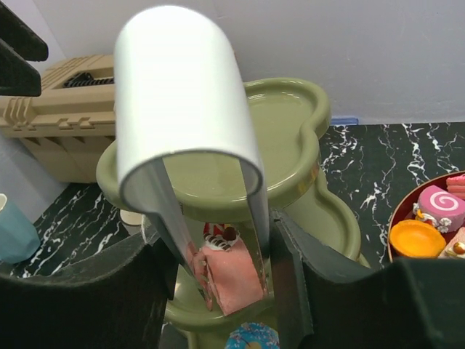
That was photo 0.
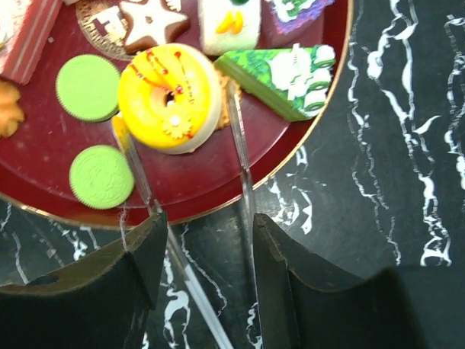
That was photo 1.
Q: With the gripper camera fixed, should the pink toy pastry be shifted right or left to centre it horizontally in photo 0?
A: Left.
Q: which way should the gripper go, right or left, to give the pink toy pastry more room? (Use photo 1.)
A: Right.
